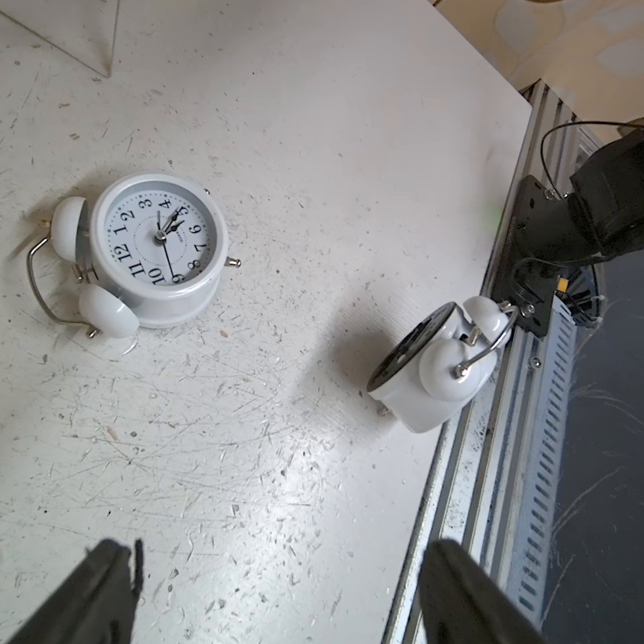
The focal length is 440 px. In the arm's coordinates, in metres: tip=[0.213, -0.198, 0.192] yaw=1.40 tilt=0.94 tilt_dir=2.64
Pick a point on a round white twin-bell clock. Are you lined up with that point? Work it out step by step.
Round white twin-bell clock: at (159, 247)
Where the gripper would land if lowered vertically: (149, 532)
Offset right in the picture: about -0.017 m (measured parallel to the ground, though from here the point appears right of the landing spot)
Offset up in the picture: about 0.147 m
Picture right, in the arm's axes = (cos(yaw), sin(yaw)) = (cos(1.40), sin(1.40)) = (0.170, 0.985)
Picture up, in the arm's axes = (-sin(yaw), cos(yaw)) = (-0.985, 0.170)
Move = offset right * picture right + offset up * picture up = -0.017 * (0.170, 0.985) + 0.147 * (-0.985, 0.170) = (-0.148, 0.008) m
New position = tip + move = (0.213, -0.198) + (-0.148, 0.008) = (0.065, -0.190) m
Length of the move = sqrt((-0.148)^2 + 0.008^2) = 0.148 m
Lined up (within 0.02 m)? 0.148 >= 0.02, so no
